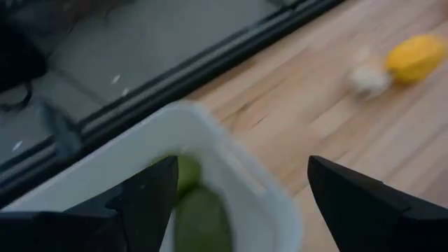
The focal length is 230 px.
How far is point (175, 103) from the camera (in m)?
0.297
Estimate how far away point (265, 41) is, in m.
0.329
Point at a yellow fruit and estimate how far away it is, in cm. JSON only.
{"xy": [416, 57], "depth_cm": 24.0}
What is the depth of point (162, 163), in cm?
9.5
